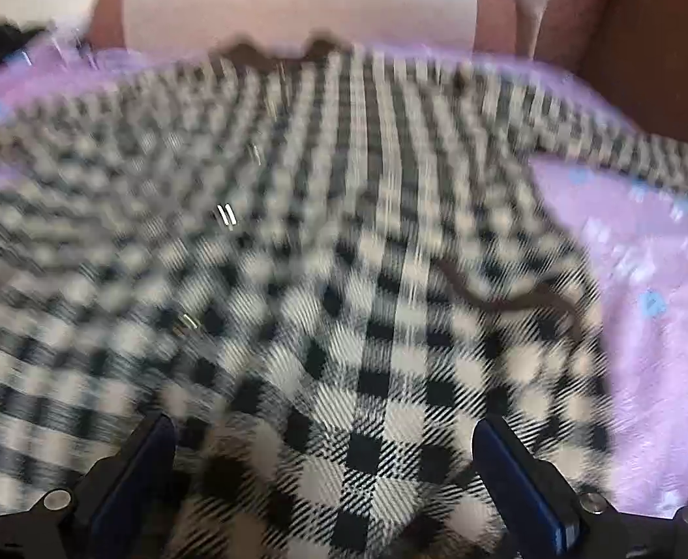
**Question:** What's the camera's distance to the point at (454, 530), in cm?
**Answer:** 11.6 cm.

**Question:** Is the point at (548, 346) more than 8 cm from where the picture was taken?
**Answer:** Yes.

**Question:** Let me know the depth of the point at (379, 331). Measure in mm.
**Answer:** 172 mm.

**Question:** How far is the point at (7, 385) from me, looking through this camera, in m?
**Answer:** 0.140 m.

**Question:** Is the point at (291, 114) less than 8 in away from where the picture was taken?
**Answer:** No.

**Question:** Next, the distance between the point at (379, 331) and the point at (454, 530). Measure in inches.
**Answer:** 3.5 in.

